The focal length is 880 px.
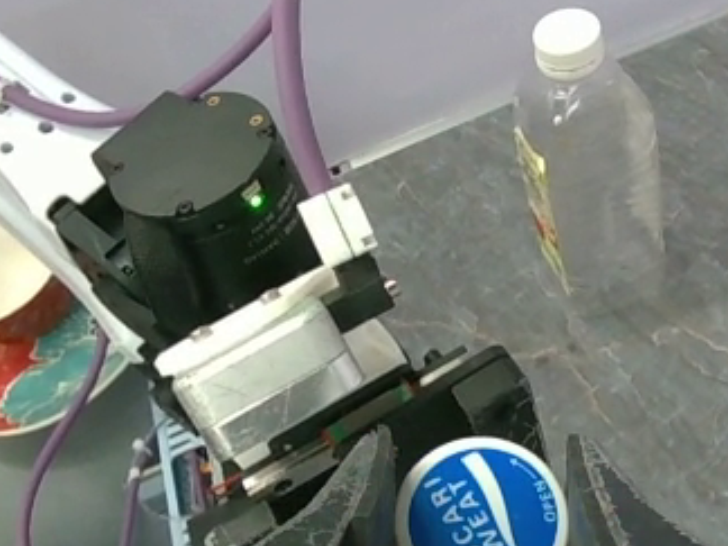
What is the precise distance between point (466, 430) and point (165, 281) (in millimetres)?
119

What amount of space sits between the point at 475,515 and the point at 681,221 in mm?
604

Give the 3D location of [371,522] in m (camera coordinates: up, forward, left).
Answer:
(-0.030, 0.105, -0.001)

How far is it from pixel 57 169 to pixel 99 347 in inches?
13.49

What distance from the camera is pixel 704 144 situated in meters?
0.723

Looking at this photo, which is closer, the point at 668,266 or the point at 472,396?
the point at 472,396

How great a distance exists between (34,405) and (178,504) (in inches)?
6.37

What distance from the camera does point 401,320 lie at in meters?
0.708

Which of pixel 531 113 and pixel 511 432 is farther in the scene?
pixel 531 113

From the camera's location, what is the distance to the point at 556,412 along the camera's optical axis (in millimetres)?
610

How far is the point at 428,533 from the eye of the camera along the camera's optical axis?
0.428 ft

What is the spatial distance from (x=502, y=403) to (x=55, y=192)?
0.749 ft

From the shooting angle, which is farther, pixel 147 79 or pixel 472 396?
pixel 147 79

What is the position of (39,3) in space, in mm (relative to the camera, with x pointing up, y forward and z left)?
(210, 750, 251)

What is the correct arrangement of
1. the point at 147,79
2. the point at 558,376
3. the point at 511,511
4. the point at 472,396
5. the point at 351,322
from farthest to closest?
the point at 147,79
the point at 558,376
the point at 472,396
the point at 351,322
the point at 511,511

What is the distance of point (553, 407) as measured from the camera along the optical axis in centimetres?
61.3

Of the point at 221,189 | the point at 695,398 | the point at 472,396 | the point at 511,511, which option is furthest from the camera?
the point at 695,398

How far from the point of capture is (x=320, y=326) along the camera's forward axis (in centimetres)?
22.0

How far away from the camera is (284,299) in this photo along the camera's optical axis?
23.2 cm

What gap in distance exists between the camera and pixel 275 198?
0.963ft

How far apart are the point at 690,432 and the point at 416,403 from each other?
0.374 m

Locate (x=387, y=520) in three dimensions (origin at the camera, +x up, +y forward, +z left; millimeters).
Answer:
(-30, 105, -3)

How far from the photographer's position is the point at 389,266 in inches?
29.43
